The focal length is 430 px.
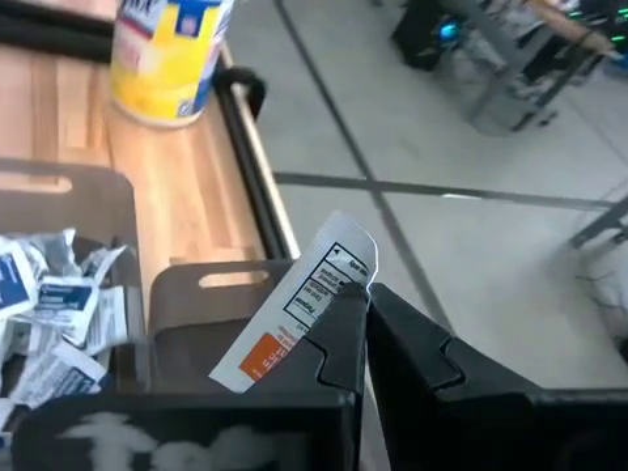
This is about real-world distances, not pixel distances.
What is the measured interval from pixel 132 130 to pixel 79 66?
11.4 cm

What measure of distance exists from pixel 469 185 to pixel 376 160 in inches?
26.44

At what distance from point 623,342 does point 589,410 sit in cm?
275.4

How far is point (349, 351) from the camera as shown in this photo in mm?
70

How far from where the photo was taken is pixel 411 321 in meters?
0.08

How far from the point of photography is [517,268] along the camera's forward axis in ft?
7.41

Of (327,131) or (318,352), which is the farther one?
(327,131)

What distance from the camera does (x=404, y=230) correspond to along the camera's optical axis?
6.790ft

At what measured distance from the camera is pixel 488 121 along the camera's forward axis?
3371 mm

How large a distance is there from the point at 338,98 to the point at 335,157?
1.959 ft

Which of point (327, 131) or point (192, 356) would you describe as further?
point (327, 131)

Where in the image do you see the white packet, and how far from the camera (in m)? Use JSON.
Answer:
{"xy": [300, 298], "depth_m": 0.117}

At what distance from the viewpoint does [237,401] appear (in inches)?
1.37

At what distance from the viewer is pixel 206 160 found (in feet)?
1.66

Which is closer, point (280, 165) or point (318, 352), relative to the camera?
point (318, 352)

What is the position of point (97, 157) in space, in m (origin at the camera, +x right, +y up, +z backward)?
(-0.220, 0.079, -0.442)

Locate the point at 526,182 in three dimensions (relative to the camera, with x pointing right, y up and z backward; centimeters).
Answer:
(150.8, 37.5, -294.0)

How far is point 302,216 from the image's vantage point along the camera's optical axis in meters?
1.85
